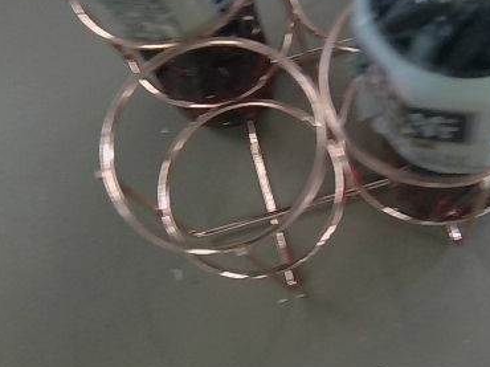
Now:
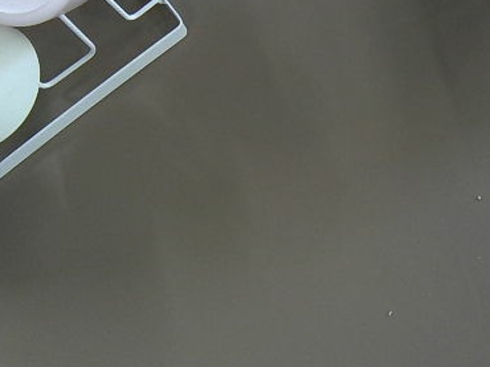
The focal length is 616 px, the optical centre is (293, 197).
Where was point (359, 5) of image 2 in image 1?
[1, 298]
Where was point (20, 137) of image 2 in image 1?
out of view
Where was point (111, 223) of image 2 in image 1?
out of view
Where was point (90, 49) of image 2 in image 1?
out of view
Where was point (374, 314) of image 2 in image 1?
out of view
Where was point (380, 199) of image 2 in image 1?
out of view
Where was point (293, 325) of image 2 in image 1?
out of view
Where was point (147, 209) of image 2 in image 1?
out of view
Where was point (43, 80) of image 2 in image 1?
out of view
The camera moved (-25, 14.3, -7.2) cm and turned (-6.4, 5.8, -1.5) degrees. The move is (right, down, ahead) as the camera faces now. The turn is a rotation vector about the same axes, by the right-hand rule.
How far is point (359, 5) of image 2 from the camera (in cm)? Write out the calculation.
Match in image 1: (1, 298)
Lens distortion: small
Without the rotation = (1, 298) rotated by (6.4, -5.8, 1.5) degrees = (-77, 223)
Disparity in x = -77 − 359 = -436 px
Pixels from centre = -77 − 293 = -370 px
Depth = (focal length × move right − pixels from centre × move ahead) / disparity = (616 × (-25) − (-370) × (-7.2)) / (-436) = (-15400 − 2664) / (-436) = -18064 / (-436) = 41.4 cm
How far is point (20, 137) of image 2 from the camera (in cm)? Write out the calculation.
Match in image 1: out of view, so can't triangulate
Estimated depth ≈ 41.4 cm
